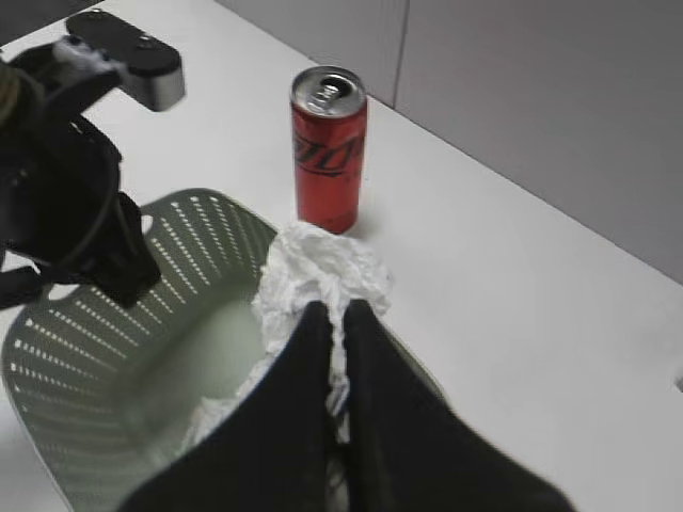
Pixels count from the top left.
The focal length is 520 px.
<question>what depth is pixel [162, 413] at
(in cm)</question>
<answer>36.2 centimetres</answer>
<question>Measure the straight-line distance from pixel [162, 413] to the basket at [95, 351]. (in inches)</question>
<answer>2.5 inches</answer>
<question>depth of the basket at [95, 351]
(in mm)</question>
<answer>366 millimetres</answer>
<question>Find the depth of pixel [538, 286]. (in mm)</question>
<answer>419 millimetres</answer>
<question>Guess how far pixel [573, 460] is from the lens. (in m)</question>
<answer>0.345 metres</answer>
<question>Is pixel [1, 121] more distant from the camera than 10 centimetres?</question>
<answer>yes</answer>
